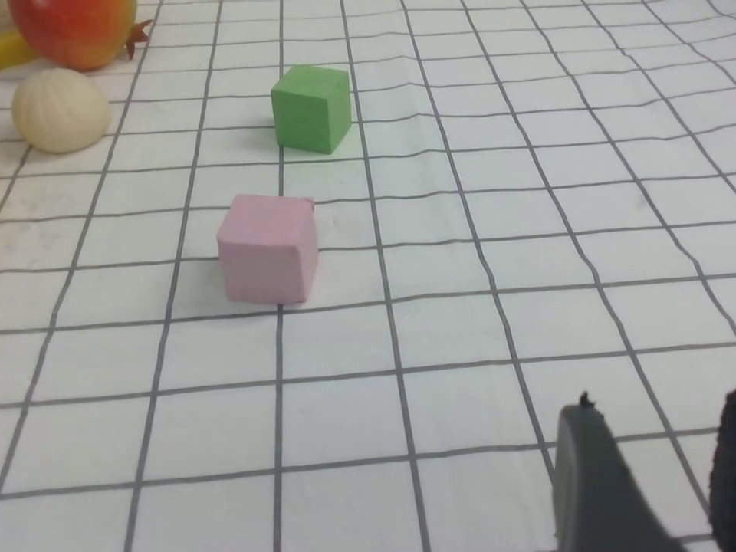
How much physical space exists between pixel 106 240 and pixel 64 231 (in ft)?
0.080

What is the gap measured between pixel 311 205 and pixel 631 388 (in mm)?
153

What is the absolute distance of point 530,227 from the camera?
34.1 cm

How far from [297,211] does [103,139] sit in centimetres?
17.9

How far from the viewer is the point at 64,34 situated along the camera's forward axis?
0.444 m

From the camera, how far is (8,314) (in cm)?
31.4

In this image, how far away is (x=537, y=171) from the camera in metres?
0.375

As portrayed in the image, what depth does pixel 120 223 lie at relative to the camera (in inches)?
14.15

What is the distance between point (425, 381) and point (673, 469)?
0.309 feet

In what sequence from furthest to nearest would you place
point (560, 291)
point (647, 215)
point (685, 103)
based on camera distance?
1. point (685, 103)
2. point (647, 215)
3. point (560, 291)

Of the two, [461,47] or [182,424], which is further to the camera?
[461,47]

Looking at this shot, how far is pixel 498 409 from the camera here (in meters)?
0.263

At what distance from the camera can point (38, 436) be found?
266 millimetres

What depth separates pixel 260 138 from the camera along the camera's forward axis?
1.355 ft

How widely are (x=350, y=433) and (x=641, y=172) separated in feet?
0.714

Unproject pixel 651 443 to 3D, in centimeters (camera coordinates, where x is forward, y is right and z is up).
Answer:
(24.7, 10.2, -6.0)

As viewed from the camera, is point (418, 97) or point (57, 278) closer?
point (57, 278)

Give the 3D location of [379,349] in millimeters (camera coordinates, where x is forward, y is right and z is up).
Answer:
(289, 5, -31)

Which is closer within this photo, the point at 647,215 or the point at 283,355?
the point at 283,355

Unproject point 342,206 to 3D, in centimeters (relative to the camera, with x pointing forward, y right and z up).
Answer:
(36.2, -1.3, 3.6)

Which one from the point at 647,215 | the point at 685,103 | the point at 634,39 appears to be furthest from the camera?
the point at 634,39

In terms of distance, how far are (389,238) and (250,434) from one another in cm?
12.4

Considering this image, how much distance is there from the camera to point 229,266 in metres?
0.298
